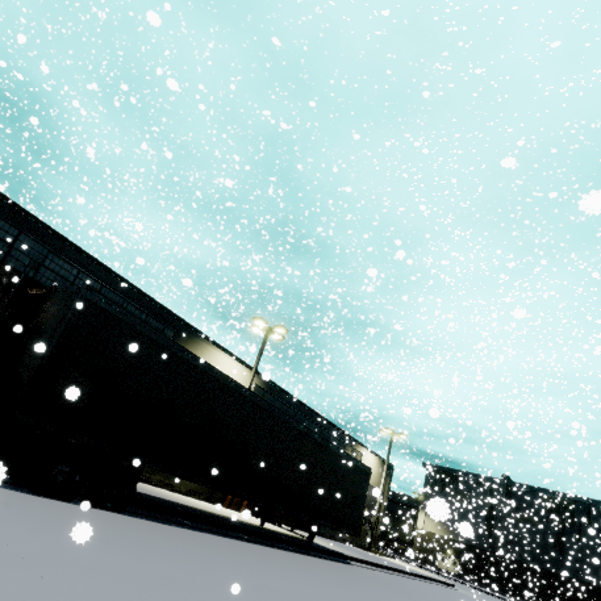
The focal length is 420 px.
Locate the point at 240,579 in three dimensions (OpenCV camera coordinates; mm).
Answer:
(-1024, 4567, 6583)

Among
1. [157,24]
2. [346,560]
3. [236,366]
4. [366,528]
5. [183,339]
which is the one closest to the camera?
[157,24]

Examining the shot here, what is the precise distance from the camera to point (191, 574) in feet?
18.8

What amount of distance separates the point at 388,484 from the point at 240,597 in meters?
38.8

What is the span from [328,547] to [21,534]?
16.5 metres

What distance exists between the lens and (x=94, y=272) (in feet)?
58.1

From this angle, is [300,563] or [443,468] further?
[443,468]

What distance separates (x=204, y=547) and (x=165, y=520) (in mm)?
2208

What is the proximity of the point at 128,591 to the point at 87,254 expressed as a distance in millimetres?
16092

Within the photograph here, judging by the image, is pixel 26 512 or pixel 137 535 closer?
pixel 26 512

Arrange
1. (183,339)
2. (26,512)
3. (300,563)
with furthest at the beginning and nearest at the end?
(183,339) → (300,563) → (26,512)

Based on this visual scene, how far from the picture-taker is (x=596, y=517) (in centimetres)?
6197

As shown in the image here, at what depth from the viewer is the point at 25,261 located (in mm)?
15570

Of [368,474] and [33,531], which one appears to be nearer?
[33,531]

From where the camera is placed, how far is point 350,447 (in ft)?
117

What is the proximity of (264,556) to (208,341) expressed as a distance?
46.1 ft

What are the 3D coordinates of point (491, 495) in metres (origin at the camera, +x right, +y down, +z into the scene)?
(29.50, 31.09, 68.76)

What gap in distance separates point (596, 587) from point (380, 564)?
57.0m

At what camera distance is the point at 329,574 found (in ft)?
38.1

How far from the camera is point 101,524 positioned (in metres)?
6.75

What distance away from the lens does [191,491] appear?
21543 millimetres

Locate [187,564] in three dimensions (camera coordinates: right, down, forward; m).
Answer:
(-1.79, 4.12, 6.19)

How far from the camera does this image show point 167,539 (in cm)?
761
